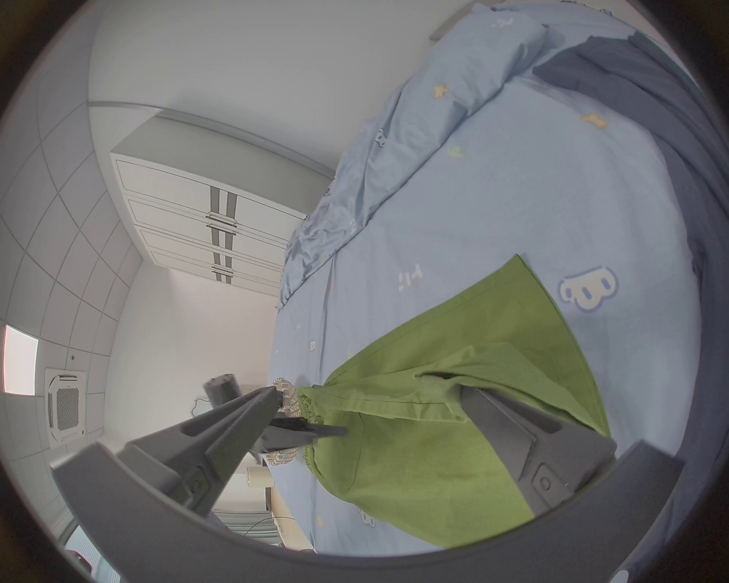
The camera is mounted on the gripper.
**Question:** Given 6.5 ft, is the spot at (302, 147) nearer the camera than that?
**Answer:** Yes

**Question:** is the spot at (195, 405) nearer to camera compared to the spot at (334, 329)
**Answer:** No

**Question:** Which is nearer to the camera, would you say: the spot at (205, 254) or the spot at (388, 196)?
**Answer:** the spot at (388, 196)

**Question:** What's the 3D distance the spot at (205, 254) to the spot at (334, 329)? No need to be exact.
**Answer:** They're about 6 ft apart.

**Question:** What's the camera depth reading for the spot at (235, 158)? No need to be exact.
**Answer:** Its depth is about 3 ft.

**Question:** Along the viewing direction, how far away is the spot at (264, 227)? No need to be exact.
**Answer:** 4 ft, roughly.

